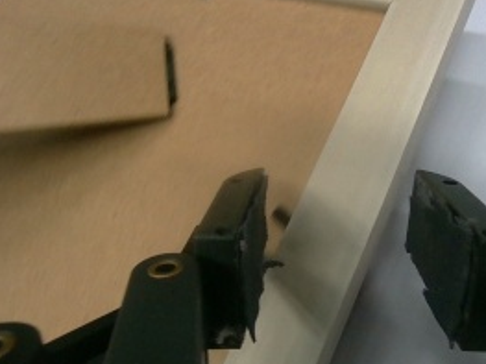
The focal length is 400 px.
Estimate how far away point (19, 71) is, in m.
0.131
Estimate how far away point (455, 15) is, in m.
0.110
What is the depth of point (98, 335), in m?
0.065
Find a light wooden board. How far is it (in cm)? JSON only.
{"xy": [10, 76], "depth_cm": 13.4}
